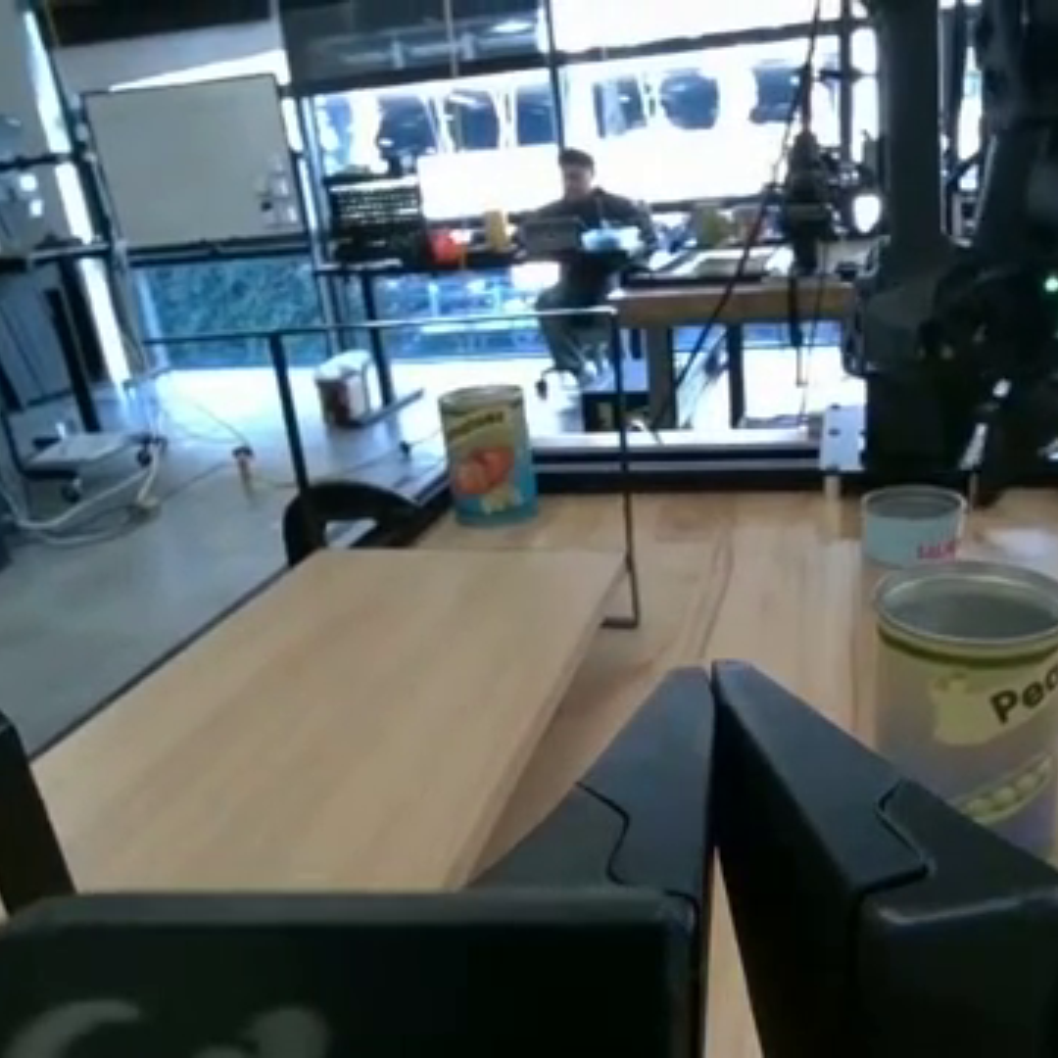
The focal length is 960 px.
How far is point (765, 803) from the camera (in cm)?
8.0
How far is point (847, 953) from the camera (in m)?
0.062
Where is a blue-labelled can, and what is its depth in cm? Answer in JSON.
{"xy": [480, 412], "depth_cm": 69.9}
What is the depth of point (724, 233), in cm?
257.1
